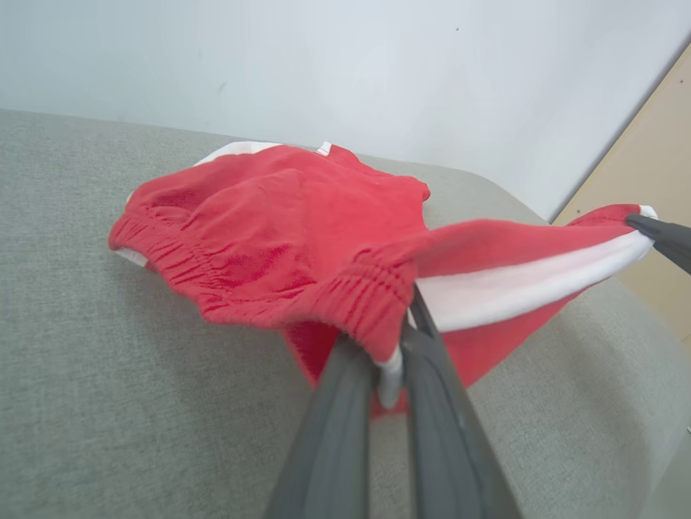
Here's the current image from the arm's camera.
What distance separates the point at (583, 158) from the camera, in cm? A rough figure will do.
117 cm.

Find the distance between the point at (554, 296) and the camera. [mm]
163 mm.

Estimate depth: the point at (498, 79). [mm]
763 mm.

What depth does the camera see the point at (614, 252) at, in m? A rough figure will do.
0.22 m.

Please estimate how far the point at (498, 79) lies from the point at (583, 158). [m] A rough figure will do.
0.65 m.

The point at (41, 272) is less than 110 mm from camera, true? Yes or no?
No.

